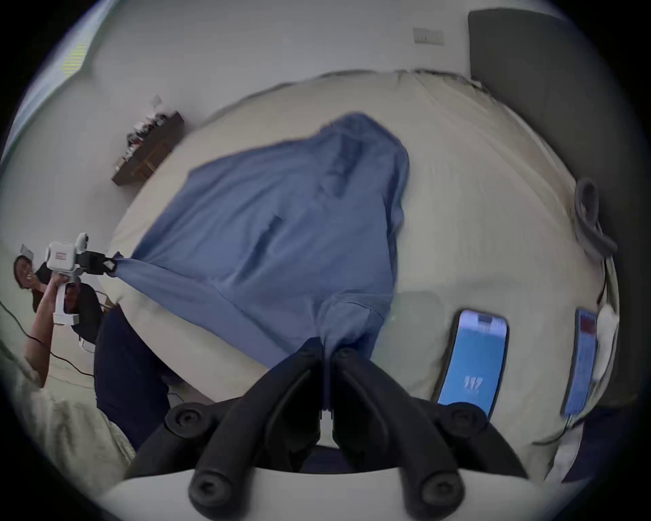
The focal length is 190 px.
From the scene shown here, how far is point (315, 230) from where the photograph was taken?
247 millimetres

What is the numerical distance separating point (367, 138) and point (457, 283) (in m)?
0.320

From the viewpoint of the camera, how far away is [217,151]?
0.544 metres

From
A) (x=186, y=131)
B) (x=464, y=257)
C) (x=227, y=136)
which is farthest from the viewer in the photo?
(x=186, y=131)

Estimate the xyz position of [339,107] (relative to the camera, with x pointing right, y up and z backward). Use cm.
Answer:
(4.3, 47.8, -47.8)

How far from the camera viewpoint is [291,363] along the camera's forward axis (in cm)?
7.8

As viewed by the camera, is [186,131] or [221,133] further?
[186,131]

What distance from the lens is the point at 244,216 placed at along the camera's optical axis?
0.309 metres

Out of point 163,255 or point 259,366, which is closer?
point 259,366

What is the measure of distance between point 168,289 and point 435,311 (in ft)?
1.393

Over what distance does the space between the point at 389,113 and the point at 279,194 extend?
15.33 inches

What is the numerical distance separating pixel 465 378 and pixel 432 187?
263 millimetres

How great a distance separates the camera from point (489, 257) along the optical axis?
19.0 cm

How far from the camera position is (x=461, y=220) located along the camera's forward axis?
222mm

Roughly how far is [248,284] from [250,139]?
51.3cm

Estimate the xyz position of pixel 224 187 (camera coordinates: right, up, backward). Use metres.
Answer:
(-0.230, 0.169, -0.383)

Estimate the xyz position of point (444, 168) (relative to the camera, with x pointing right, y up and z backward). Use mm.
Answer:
(208, 161, -271)

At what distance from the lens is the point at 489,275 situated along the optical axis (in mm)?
181

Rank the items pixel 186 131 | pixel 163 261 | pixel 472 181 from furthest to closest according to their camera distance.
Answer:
pixel 186 131, pixel 163 261, pixel 472 181

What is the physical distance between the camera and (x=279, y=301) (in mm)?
220

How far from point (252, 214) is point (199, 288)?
0.149m

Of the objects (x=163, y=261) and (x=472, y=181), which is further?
(x=163, y=261)

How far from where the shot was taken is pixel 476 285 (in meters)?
0.183
